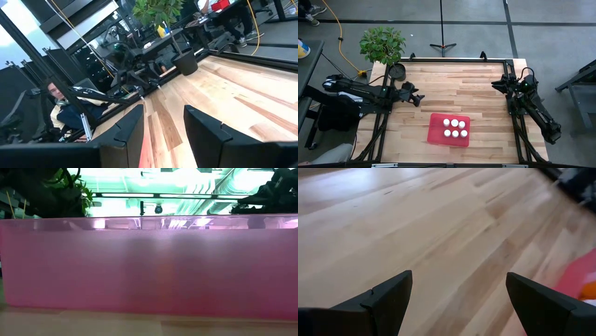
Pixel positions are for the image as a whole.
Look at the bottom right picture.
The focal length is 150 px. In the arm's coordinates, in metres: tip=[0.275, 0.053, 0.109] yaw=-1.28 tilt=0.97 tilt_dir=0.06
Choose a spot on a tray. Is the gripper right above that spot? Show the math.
Tray: at (582, 275)
Spot straight below the gripper: (428, 313)
Gap right in the picture: about 0.232 m
Gap up in the picture: about 0.058 m
Picture right, in the arm's axes = (cos(yaw), sin(yaw)) = (cos(-1.28), sin(-1.28)) = (0.287, -0.958)
Picture up, in the arm's axes = (-sin(yaw), cos(yaw)) = (0.958, 0.287)
Move = gap right * picture right + gap up * picture up = 0.232 * (0.287, -0.958) + 0.058 * (0.958, 0.287) = (0.122, -0.206) m
Goal = tip + move = (0.275, 0.053) + (0.122, -0.206) = (0.397, -0.153) m
Distance to move = sqrt(0.122^2 + (-0.206)^2) = 0.239 m
Lined up (within 0.02 m)? 0.239 >= 0.02, so no
